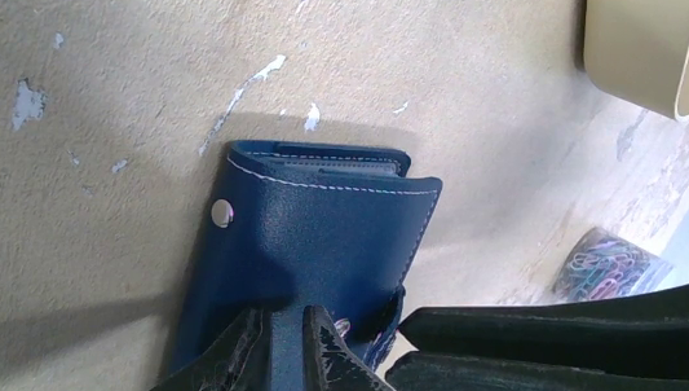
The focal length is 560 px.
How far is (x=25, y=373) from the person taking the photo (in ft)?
0.39

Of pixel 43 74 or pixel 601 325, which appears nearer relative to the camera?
pixel 43 74

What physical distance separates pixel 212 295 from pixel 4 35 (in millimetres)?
74

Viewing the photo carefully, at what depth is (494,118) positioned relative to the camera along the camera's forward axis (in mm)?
219

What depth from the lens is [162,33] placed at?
108 mm

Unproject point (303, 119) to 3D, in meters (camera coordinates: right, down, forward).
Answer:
(-0.011, -0.020, 0.146)

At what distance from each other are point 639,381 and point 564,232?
22.2 cm

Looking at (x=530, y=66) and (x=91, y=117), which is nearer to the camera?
(x=91, y=117)

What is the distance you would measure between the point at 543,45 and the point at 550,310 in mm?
104

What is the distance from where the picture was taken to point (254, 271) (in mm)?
139

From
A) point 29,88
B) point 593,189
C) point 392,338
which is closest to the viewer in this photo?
point 29,88

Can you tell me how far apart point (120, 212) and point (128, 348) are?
4.1 centimetres

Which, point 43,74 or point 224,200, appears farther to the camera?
point 224,200

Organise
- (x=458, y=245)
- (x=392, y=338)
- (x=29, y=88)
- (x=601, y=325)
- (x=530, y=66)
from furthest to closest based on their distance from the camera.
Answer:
(x=458, y=245) → (x=530, y=66) → (x=392, y=338) → (x=601, y=325) → (x=29, y=88)

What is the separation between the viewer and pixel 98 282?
12.3 cm

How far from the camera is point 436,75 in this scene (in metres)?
0.18

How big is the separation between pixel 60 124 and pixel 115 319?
53 millimetres

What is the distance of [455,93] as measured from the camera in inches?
7.53

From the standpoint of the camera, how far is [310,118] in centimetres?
14.8

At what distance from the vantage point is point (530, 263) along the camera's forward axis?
0.34 m

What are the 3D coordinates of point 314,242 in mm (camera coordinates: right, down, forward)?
(-8, 13, 147)

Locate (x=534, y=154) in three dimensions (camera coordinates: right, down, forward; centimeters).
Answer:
(8.7, -1.8, 26.2)

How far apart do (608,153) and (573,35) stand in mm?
131
